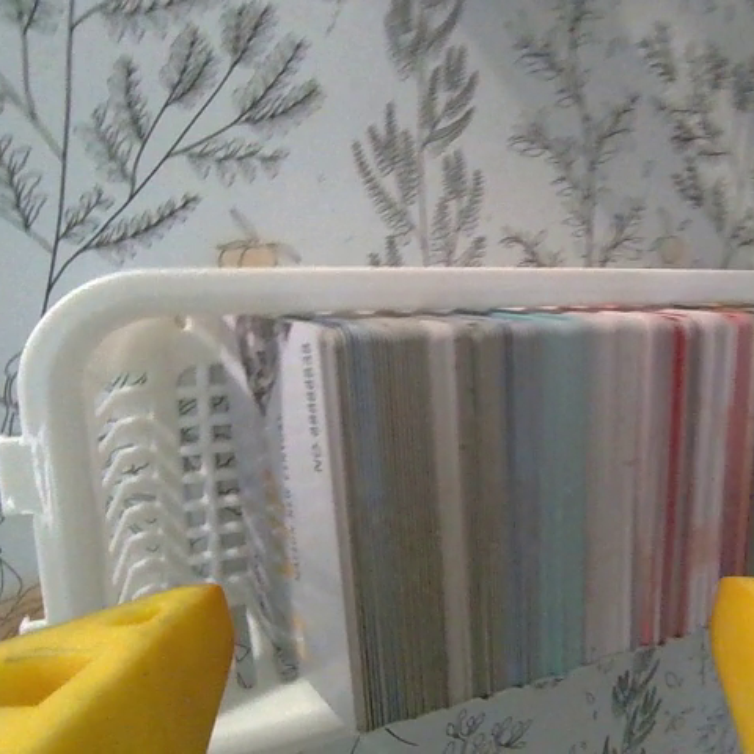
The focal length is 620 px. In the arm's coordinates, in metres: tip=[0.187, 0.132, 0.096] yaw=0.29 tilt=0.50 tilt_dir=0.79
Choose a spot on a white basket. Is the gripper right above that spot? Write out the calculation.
White basket: pixel (134, 517)
Where the gripper would land: (403, 532)
Error right in the image ≈ -0.049 m
Error up in the image ≈ -0.008 m (measured parallel to the ground, though from here the point appears above the landing spot)
Image right, in the arm's axes = (cos(yaw), sin(yaw)) = (cos(0.29), sin(0.29)) = (0.958, 0.286)
Image up, in the arm's axes = (-sin(yaw), cos(yaw)) = (-0.286, 0.958)
Move = error right * image right + error up * image up = -0.049 * (0.958, 0.286) + (-0.008) * (-0.286, 0.958) = (-0.045, -0.022) m
Goal = tip + move = (0.187, 0.132) + (-0.045, -0.022) = (0.142, 0.110) m
Length of the move = sqrt((-0.045)^2 + (-0.022)^2) = 0.050 m
Lined up (within 0.02 m)? 0.050 >= 0.02, so no
